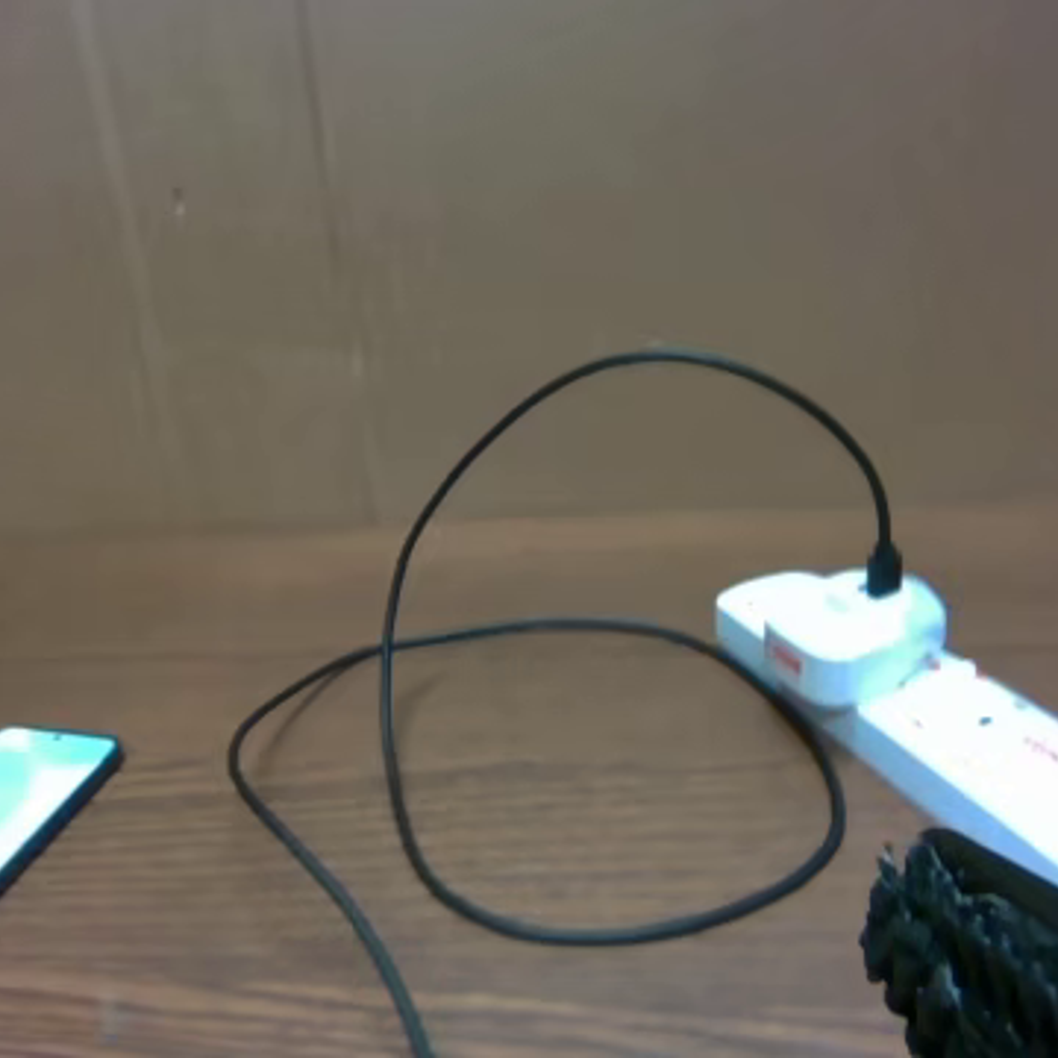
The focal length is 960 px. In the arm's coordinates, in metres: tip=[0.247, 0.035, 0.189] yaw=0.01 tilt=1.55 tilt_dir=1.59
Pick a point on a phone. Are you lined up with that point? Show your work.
Phone: at (13, 794)
Going straight down, the gripper lands: below the picture
Offset right in the picture ≈ -0.218 m
Offset up in the picture ≈ 0.259 m
Picture right, in the arm's axes = (cos(yaw), sin(yaw)) = (cos(0.01), sin(0.01)) = (1.000, 0.010)
Picture up, in the arm's axes = (-sin(yaw), cos(yaw)) = (-0.010, 1.000)
Move = offset right × picture right + offset up × picture up = -0.218 × (1.000, 0.010) + 0.259 × (-0.010, 1.000) = (-0.221, 0.257) m
Goal = tip + move = (0.247, 0.035) + (-0.221, 0.257) = (0.026, 0.292) m
Distance to move = √((-0.221)² + 0.257²) = 0.339 m
Lined up (within 0.02 m)? 0.339 ≥ 0.02, so no
